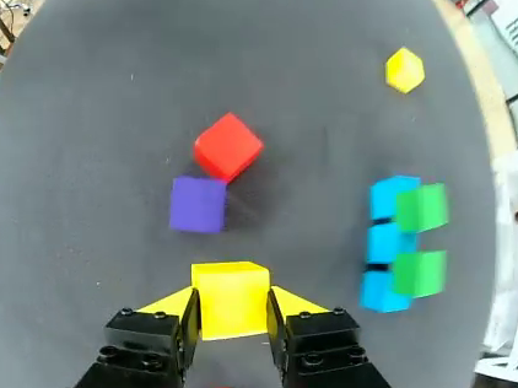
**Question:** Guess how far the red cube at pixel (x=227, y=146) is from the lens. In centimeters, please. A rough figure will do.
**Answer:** The camera is 15 cm from the red cube at pixel (x=227, y=146).

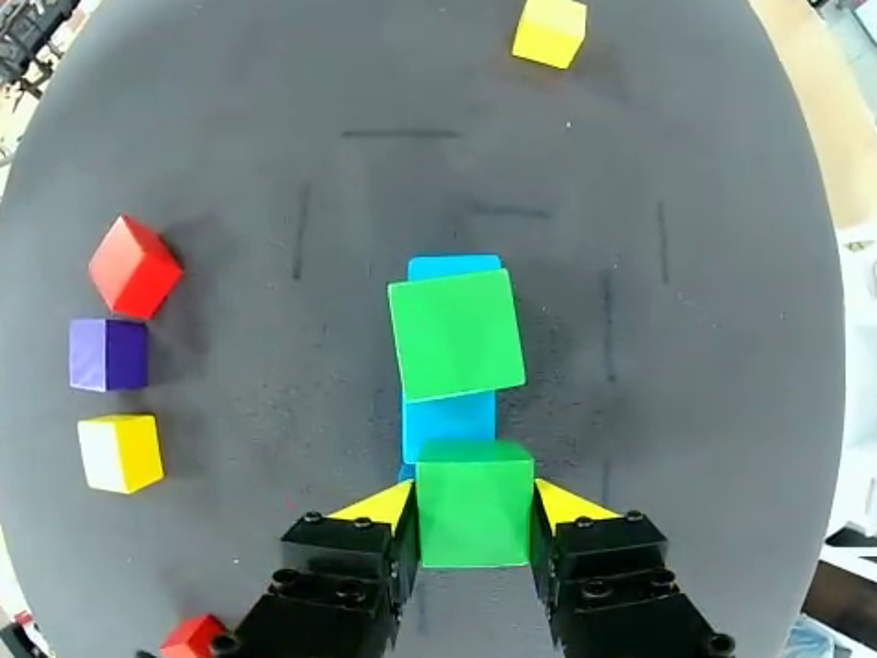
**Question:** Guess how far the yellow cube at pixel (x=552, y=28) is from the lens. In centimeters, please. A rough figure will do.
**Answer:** The camera is 14 cm from the yellow cube at pixel (x=552, y=28).

